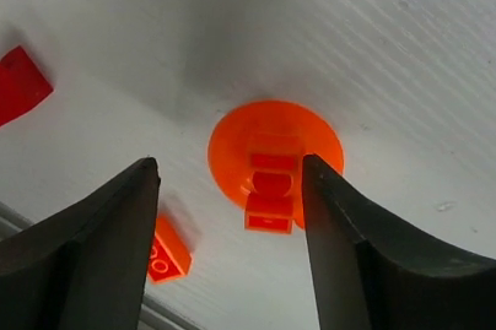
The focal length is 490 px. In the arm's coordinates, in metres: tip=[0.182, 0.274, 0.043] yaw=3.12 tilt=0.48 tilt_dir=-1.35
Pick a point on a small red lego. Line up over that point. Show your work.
Small red lego: at (7, 87)
Spot straight below the gripper: (237, 141)
Error right in the image ≈ -0.072 m
Error up in the image ≈ 0.021 m
Image right, in the arm's axes = (cos(yaw), sin(yaw)) = (cos(3.12), sin(3.12)) = (-1.000, 0.022)
Image up, in the arm's axes = (-sin(yaw), cos(yaw)) = (-0.022, -1.000)
Move = error right × image right + error up × image up = -0.072 × (-1.000, 0.022) + 0.021 × (-0.022, -1.000) = (0.072, -0.023) m
New position = tip + move = (0.182, 0.274) + (0.072, -0.023) = (0.254, 0.251) m
Distance to move = √(0.072² + (-0.023)²) = 0.076 m
Lined up before the move (within 0.02 m)? 0.076 ≥ 0.02, so no
